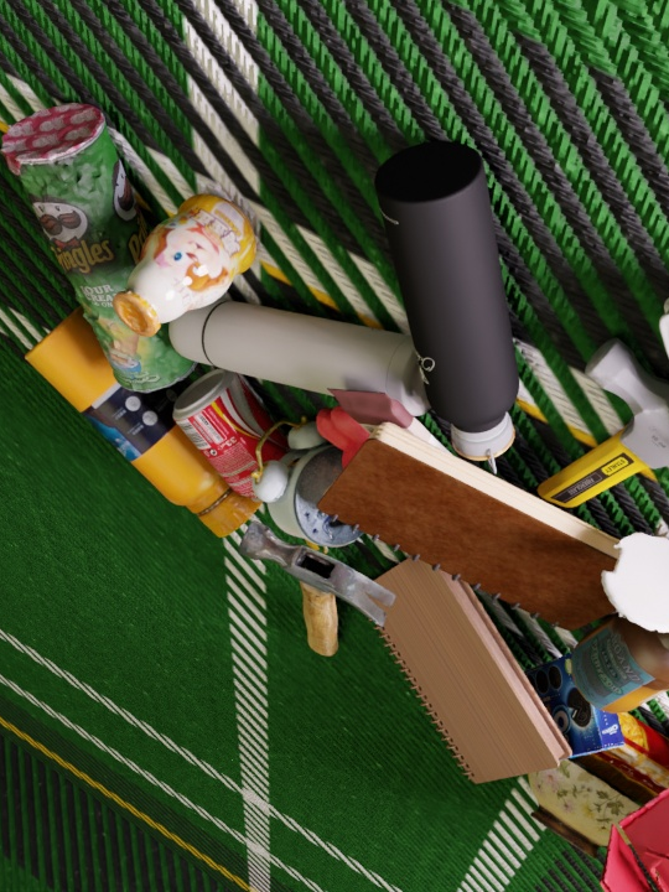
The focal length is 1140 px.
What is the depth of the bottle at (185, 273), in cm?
76.9
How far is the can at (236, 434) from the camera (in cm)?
94.6
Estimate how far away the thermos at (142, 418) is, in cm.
100.8
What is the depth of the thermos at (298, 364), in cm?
81.9
